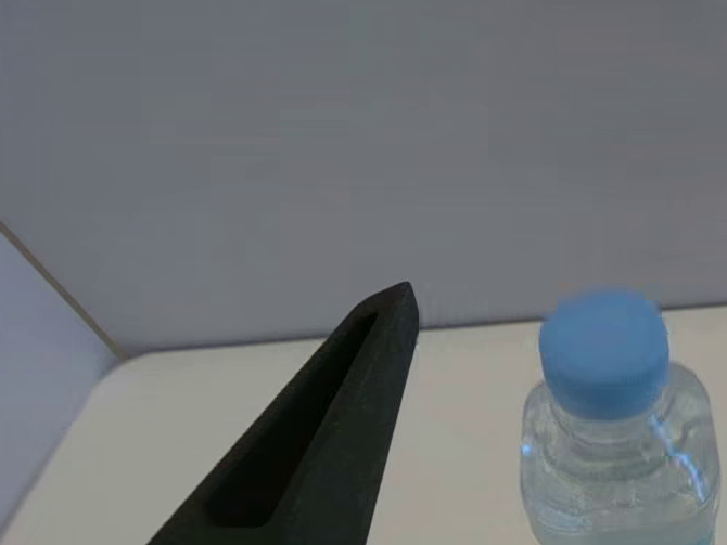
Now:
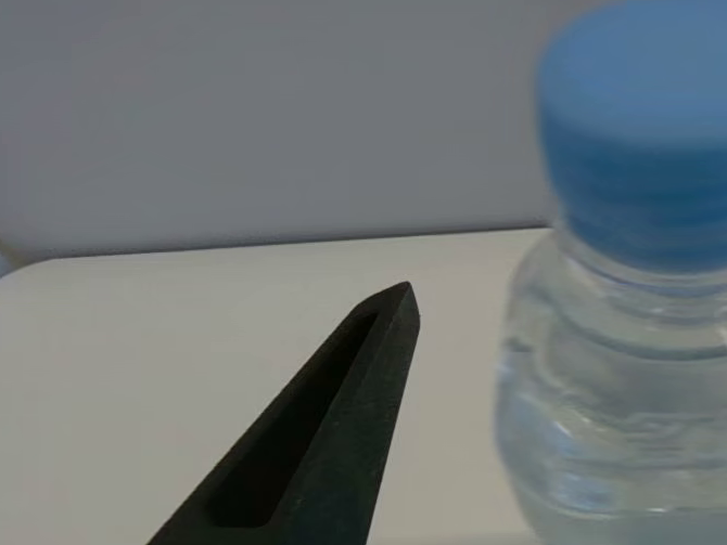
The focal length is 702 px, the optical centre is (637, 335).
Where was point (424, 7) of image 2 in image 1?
[447, 176]
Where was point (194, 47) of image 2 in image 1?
[279, 205]
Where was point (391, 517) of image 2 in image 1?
[430, 543]
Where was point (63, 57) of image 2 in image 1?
[184, 214]
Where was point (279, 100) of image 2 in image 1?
[337, 237]
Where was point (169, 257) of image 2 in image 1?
[243, 348]
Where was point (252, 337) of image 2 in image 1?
hidden
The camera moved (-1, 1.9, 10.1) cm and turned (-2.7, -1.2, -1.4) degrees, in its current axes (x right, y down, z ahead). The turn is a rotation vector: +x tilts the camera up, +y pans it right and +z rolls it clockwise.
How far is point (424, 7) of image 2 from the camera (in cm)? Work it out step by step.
Match in image 1: (447, 176)
Lens distortion: small
Without the rotation = (447, 176) rotated by (2.7, 1.2, 1.4) degrees = (465, 137)
Parallax in y = 137 − 7 = 130 px
Pixels from centre = 137 − 335 = -198 px
Depth = (focal length × move down − pixels from centre × move ahead) / parallax = (702 × 1.9 − (-198) × 10.1) / 130 = (1333.8 − (-1999.8)) / 130 = 3333.6 / 130 = 25.6 cm
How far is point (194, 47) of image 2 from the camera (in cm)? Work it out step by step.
Match in image 1: (279, 205)
Lens distortion: small
Without the rotation = (279, 205) rotated by (2.7, 1.2, 1.4) degrees = (297, 163)
Parallax in y = 163 − 47 = 116 px
Pixels from centre = 163 − 335 = -172 px
Depth = (focal length × move down − pixels from centre × move ahead) / parallax = (702 × 1.9 − (-172) × 10.1) / 116 = (1333.8 − (-1737.2)) / 116 = 3071 / 116 = 26.5 cm
